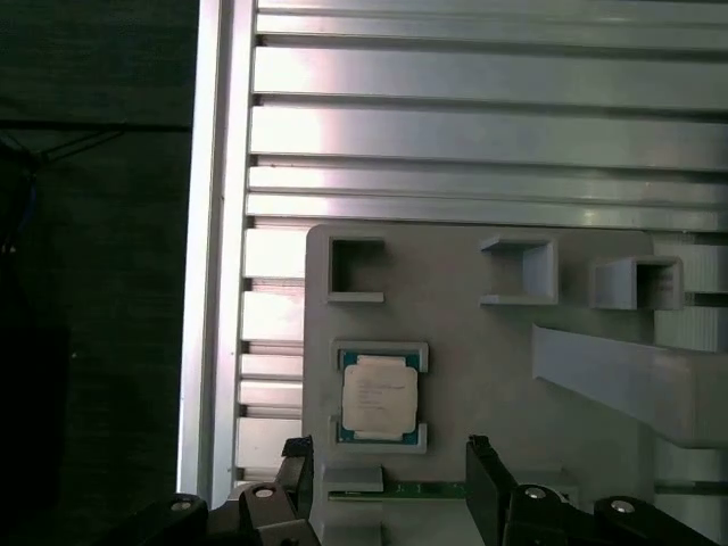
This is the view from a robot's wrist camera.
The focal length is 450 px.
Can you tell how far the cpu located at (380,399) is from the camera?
The cpu located at (380,399) sits about 262 mm away.
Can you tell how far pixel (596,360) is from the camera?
Pixel (596,360) sits about 207 mm away.
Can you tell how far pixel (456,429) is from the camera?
Pixel (456,429) sits about 276 mm away.
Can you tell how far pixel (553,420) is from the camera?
Pixel (553,420) sits about 277 mm away.
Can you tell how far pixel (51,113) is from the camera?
Pixel (51,113) sits about 1171 mm away.
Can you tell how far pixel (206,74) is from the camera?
Pixel (206,74) sits about 291 mm away.
